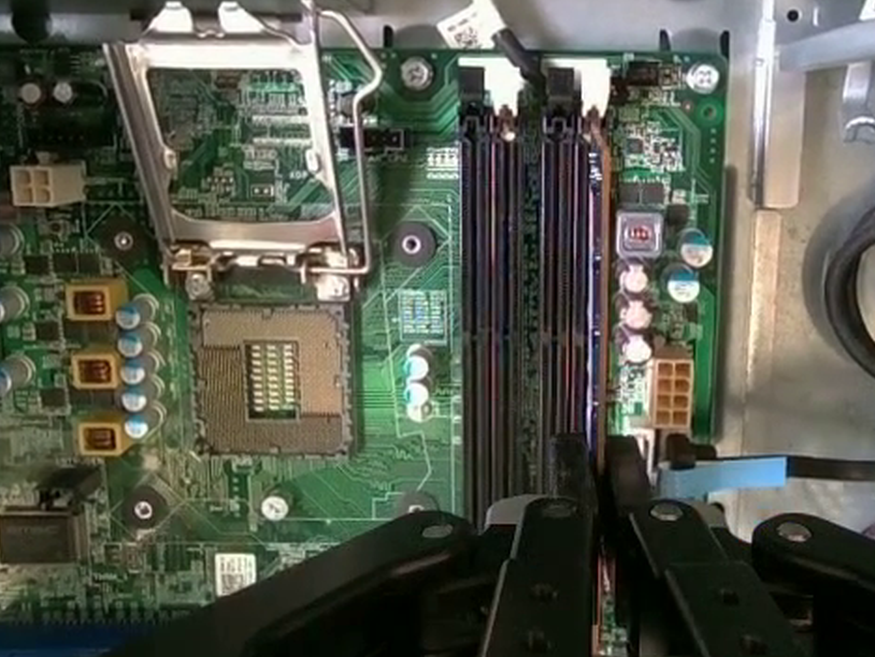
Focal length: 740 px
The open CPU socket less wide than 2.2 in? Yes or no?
Yes.
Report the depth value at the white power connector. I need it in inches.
7.4
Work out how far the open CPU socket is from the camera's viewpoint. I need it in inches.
7.7
